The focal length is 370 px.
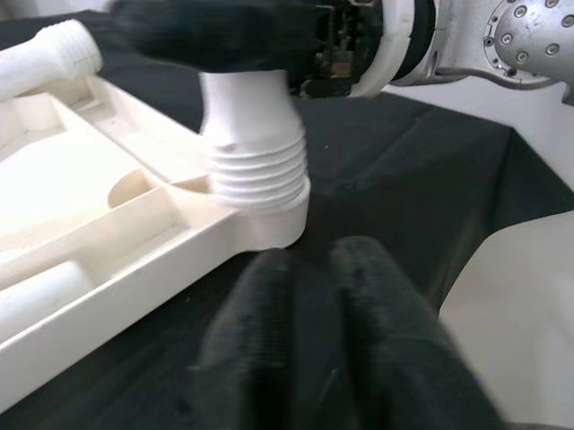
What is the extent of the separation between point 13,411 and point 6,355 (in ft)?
0.107

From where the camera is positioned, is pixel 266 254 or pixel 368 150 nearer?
pixel 266 254

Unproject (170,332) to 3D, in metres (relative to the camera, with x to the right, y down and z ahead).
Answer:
(-0.060, 0.058, 0.181)

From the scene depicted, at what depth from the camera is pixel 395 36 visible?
0.167 m

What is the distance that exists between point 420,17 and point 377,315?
164mm

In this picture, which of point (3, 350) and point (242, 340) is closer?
point (242, 340)

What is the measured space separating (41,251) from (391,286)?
17.8 centimetres

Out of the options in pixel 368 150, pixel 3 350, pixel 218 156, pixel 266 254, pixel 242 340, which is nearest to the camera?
pixel 242 340

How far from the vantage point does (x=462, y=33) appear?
0.194m

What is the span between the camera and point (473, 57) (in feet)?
0.652

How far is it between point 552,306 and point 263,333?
1.716ft

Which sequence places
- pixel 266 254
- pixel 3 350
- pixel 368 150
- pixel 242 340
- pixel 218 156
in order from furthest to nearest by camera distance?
pixel 368 150
pixel 218 156
pixel 3 350
pixel 266 254
pixel 242 340

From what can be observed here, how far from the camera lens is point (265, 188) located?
190 millimetres

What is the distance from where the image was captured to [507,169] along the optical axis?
0.364 metres

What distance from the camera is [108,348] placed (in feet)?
0.578

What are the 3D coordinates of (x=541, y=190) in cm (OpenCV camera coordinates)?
(25.1, -2.7, 36.2)

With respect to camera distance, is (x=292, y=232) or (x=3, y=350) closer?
(x=3, y=350)

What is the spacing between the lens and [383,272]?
0.076m

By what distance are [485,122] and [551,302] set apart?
0.249m

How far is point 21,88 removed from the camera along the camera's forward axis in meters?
0.321

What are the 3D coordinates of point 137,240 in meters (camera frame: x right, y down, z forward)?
(-0.092, 0.014, 0.219)

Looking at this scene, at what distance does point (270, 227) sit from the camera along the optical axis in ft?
0.694
